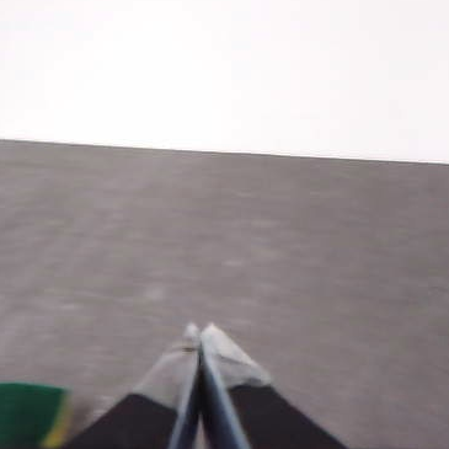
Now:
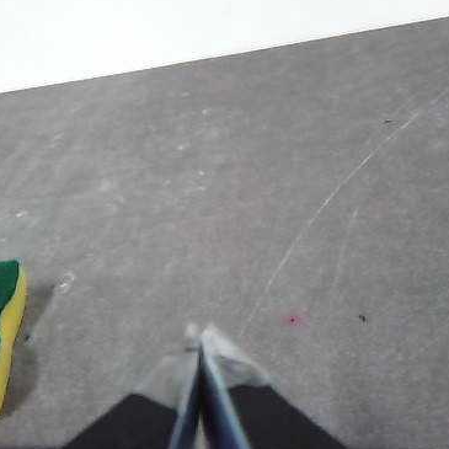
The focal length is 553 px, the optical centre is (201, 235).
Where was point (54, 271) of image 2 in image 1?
[94, 390]
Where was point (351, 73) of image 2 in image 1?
[408, 213]
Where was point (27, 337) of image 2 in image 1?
out of view
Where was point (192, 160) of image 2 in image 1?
[241, 284]
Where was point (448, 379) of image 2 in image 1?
out of view
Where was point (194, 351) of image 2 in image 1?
on the gripper
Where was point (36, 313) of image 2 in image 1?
hidden
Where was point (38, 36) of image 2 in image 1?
[113, 101]
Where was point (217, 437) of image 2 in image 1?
on the gripper
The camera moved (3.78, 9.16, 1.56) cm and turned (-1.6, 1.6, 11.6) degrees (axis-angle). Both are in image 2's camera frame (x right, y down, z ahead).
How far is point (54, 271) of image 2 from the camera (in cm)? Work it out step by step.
Match in image 1: (94, 390)
Lens distortion: small
Without the rotation = (94, 390) rotated by (1.6, -1.6, -11.6) degrees = (111, 394)
Parallax in y = 394 - 271 = 123 px
Pixels from centre = 394 - 235 = 159 px
Depth = (focal length × move down - pixels from centre × move ahead) / parallax = (553 × 9.16 - 159 × 1.56) / 123 = (5065.48 - 248.04) / 123 = 4817.44 / 123 = 39.2 cm
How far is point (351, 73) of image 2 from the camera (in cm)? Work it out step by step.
Match in image 1: (408, 213)
Lens distortion: small
Without the rotation = (408, 213) rotated by (1.6, -1.6, -11.6) degrees = (381, 159)
Parallax in y = 159 - 73 = 86 px
Pixels from centre = 159 - 235 = -76 px
Depth = (focal length × move down - pixels from centre × move ahead) / parallax = (553 × 9.16 - (-76) × 1.56) / 86 = (5065.48 - (-118.56)) / 86 = 5184.04 / 86 = 60.3 cm
